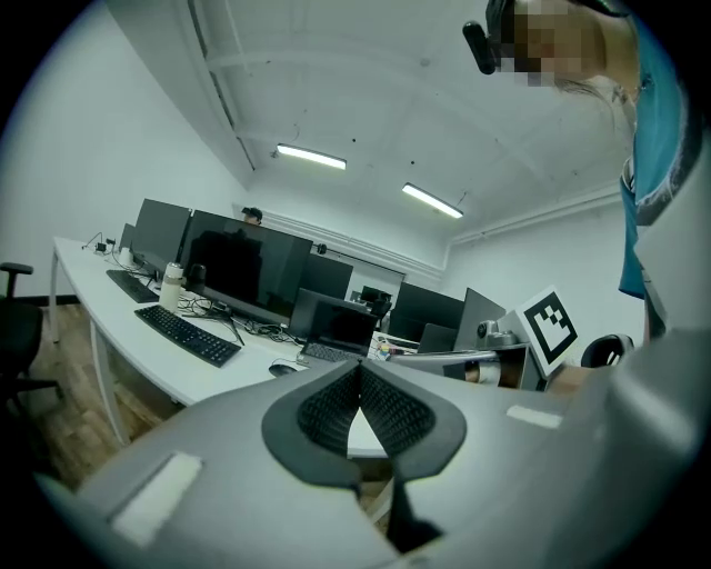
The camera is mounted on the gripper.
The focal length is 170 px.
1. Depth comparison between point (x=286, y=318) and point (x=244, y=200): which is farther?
point (x=244, y=200)
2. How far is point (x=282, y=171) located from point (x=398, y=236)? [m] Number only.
3.02
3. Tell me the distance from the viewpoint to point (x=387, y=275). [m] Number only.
4.00
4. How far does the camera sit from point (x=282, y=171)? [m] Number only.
3.23
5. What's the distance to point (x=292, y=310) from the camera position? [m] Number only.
0.62
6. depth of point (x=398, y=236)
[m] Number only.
3.60
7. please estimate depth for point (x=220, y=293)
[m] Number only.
0.58
